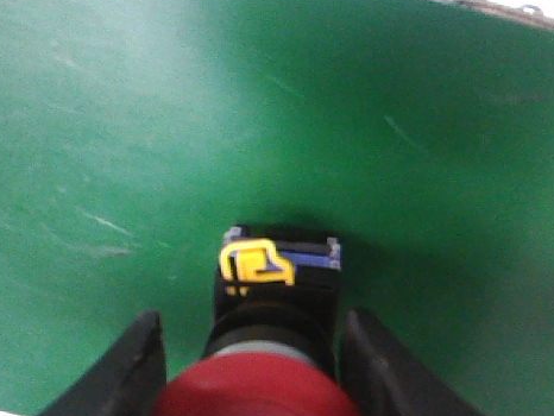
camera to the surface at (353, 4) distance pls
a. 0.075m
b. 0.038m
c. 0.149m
c

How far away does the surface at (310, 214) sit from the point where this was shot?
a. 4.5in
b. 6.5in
b

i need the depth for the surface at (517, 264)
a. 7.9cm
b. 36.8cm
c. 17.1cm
c

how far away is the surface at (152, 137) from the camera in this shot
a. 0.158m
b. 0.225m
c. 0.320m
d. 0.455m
a

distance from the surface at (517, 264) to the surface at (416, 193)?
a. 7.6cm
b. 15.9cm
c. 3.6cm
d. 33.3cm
c

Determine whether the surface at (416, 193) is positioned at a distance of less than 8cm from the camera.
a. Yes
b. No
b

